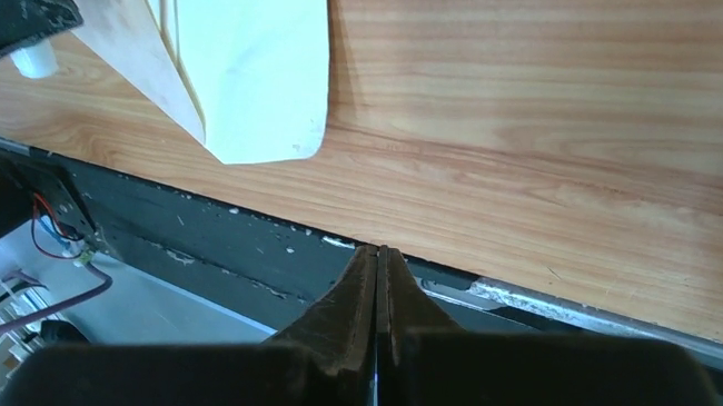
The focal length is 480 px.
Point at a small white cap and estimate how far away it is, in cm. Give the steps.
Pixel: (36, 60)
Opposite edges: (18, 69), (54, 55)
Apparent size = √((54 − 18)² + (69 − 55)²) = 39 px
Real size ≈ 1.7 cm
Depth = focal length × real size / apparent size = 480 × 1.7 / 39 = 20.9 cm
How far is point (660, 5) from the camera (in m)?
0.12
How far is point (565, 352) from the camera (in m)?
0.03
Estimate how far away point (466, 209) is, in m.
0.20
